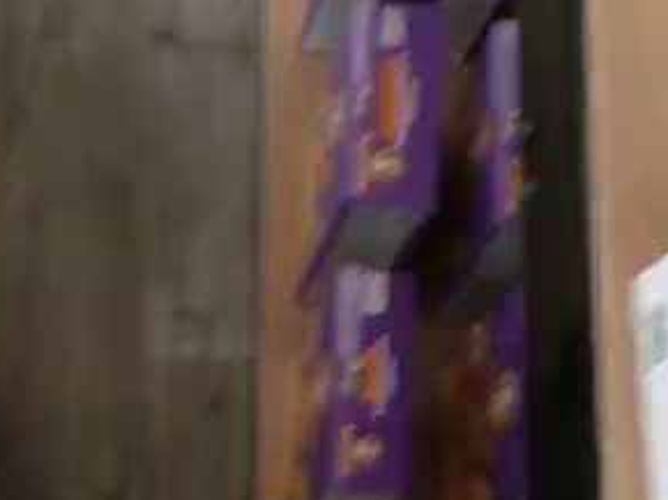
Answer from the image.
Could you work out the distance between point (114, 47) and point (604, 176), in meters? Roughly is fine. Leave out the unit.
0.85

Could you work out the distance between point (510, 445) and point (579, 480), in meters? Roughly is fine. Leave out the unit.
0.49

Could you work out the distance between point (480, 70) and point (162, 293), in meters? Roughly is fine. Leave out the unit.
0.33

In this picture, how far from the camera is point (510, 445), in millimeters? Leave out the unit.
858

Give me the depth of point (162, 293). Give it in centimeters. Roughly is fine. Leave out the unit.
111

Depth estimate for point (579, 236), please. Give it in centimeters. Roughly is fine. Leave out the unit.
39

